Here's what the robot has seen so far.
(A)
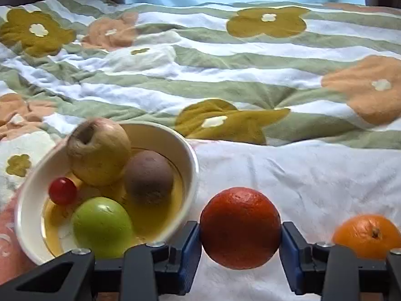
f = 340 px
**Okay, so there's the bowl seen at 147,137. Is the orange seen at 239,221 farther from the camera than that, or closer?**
closer

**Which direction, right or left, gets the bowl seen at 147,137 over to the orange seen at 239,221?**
right

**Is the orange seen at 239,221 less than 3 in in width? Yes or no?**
yes

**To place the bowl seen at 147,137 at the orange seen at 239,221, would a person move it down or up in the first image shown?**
down

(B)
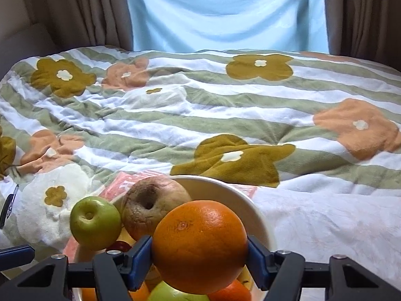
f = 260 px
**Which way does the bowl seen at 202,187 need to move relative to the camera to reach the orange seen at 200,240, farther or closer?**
closer

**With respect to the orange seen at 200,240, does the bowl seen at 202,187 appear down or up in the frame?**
up

